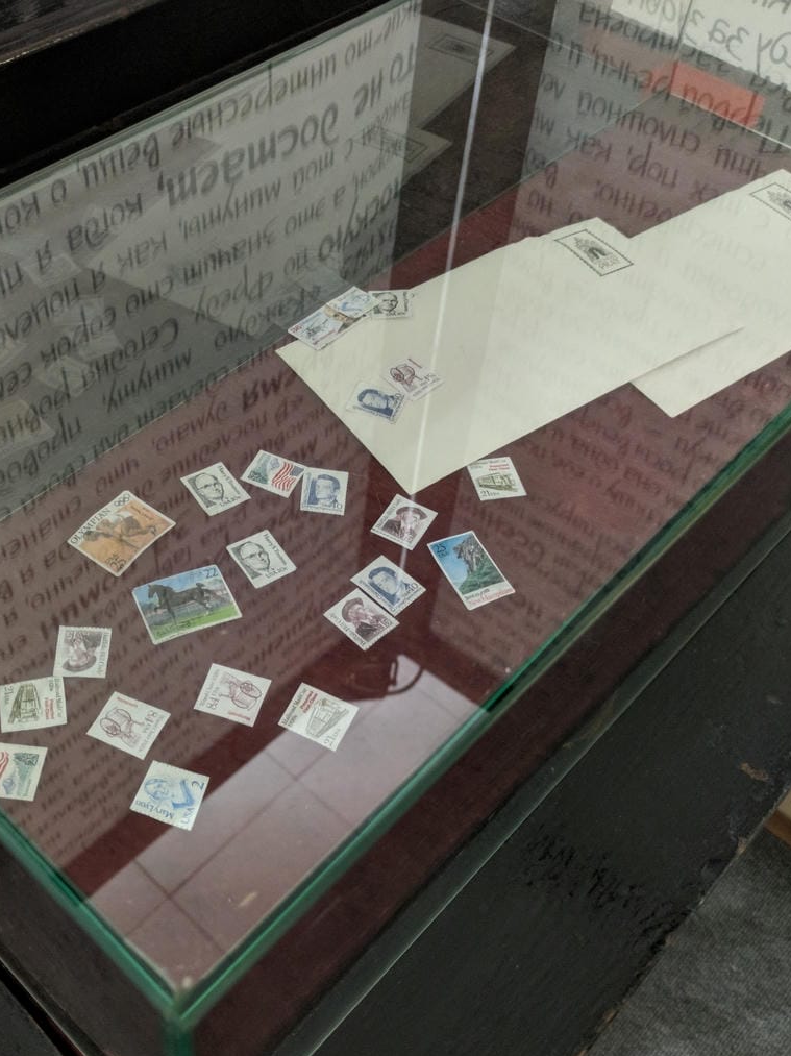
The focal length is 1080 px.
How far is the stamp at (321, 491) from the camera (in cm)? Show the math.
Endpoints: (300, 491), (347, 491)
Real size ≈ 2.3 cm
Apparent size = 347 − 300 = 47 px
Depth = focal length × real size ÷ apparent size = 1080 × 2.3 ÷ 47 = 52.9 cm
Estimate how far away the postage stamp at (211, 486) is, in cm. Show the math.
Endpoints: (181, 479), (249, 499)
Real size ≈ 3.4 cm
Apparent size = √((249 − 181)² + (499 − 479)²) = 71 px
Depth = focal length × real size ÷ apparent size = 1080 × 3.4 ÷ 71 = 51.7 cm
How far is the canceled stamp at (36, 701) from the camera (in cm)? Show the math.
Endpoints: (0, 709), (65, 699)
Real size ≈ 2.7 cm
Apparent size = √((65 − 0)² + (709 − 699)²) = 66 px
Depth = focal length × real size ÷ apparent size = 1080 × 2.7 ÷ 66 = 44.2 cm
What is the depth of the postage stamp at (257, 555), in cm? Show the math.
Endpoints: (247, 537), (278, 580)
Real size ≈ 2.4 cm
Apparent size = √((278 − 247)² + (580 − 537)²) = 53 px
Depth = focal length × real size ÷ apparent size = 1080 × 2.4 ÷ 53 = 48.9 cm
